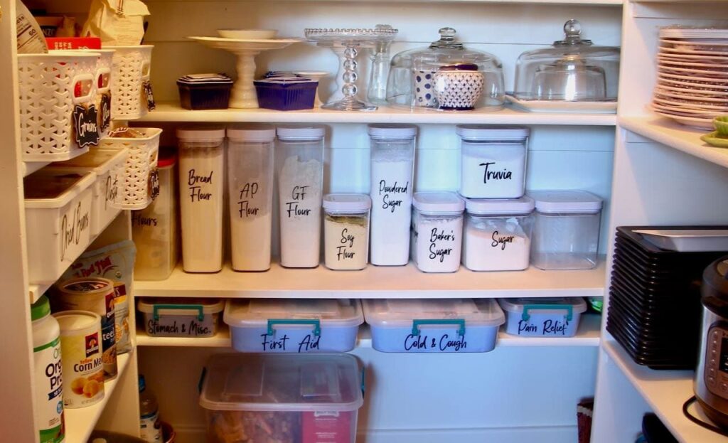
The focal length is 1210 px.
What's the distance from my viewpoint to the white cake stand at 244,64, in metres?
The camera is 2.67 m from the white cake stand at 244,64.
Does the camera see the plastic bin lid at 282,382 at a greater distance than the plastic hanging basket at 54,102?
yes
How far into the scene is the glass cloche dome at 446,77, counting from the camera, in metres?
The camera is 2.62 m from the glass cloche dome at 446,77.
